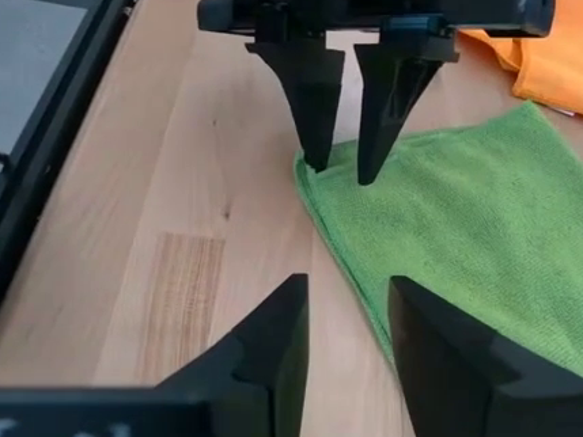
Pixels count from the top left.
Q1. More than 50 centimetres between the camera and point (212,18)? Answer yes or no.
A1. No.

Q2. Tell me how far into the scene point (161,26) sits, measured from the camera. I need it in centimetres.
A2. 32.5 centimetres.

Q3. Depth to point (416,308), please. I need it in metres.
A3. 0.082 metres.

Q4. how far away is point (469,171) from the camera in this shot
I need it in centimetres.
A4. 28.0 centimetres.

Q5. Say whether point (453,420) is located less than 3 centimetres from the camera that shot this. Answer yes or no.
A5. No.

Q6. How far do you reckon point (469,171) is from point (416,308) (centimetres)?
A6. 22.4 centimetres.

